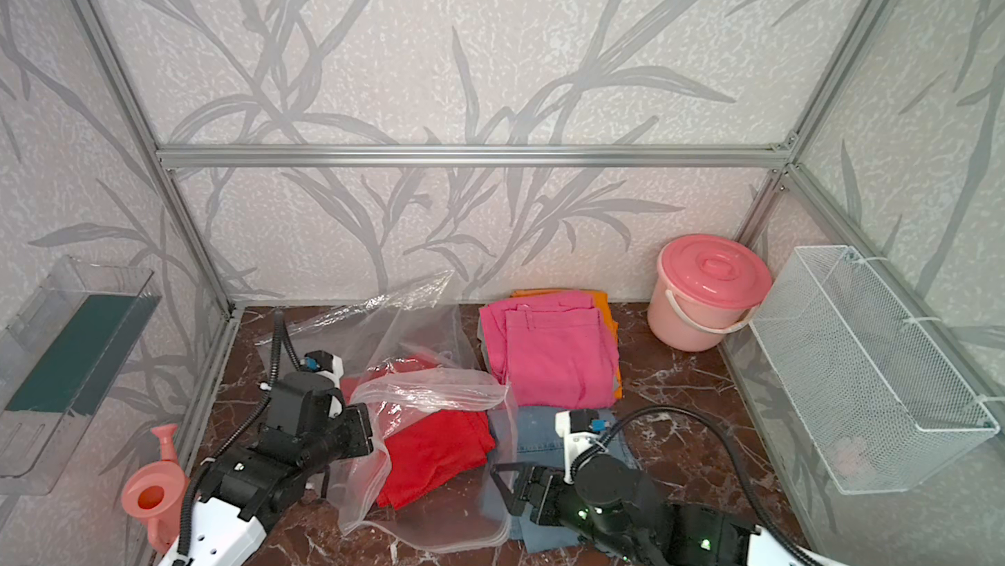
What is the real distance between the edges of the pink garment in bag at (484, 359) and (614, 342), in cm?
27.2
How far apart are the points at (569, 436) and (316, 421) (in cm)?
30.5
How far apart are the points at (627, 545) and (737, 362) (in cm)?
82.6
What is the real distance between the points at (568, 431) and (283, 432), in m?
0.34
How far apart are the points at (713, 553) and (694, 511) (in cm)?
4.5
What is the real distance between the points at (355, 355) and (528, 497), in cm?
57.1
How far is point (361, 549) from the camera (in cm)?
86.4
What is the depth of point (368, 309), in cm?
118.0
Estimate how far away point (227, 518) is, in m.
0.48
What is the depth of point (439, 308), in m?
1.21
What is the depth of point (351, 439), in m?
0.67
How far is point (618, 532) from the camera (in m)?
0.52
